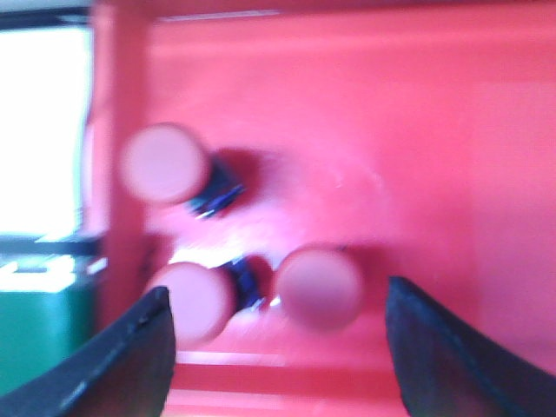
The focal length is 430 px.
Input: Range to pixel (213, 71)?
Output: About 276 mm.
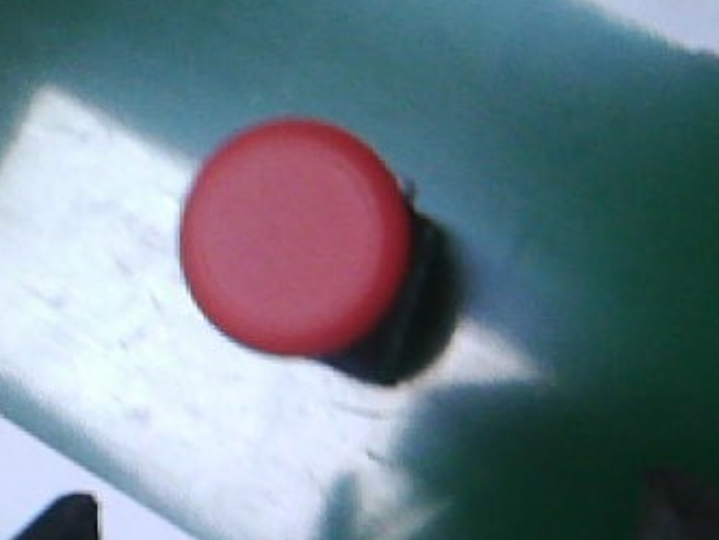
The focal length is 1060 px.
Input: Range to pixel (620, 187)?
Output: About 239 mm.
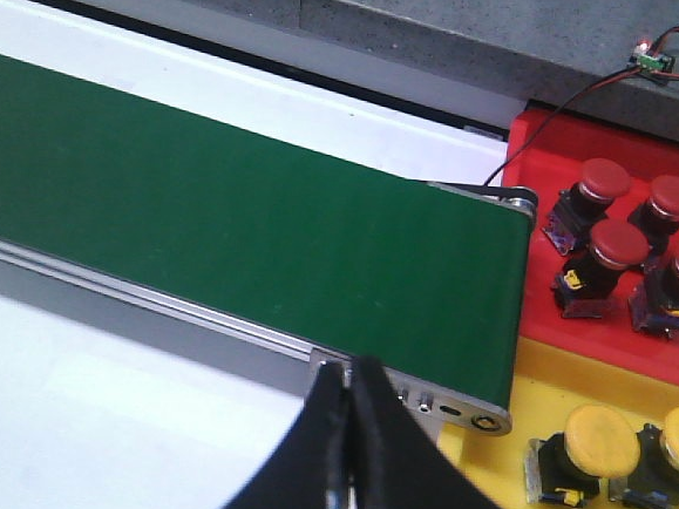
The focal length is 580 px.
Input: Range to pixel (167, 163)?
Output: About 388 mm.
